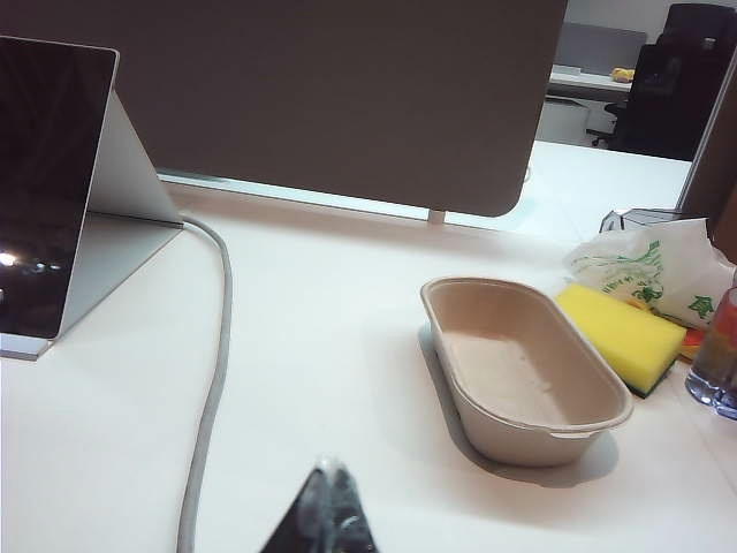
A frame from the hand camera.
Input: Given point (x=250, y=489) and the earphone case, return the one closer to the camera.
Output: This photo doesn't show any earphone case.
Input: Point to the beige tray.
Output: (x=524, y=369)
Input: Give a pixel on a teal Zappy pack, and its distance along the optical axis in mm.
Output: I don't see a teal Zappy pack.
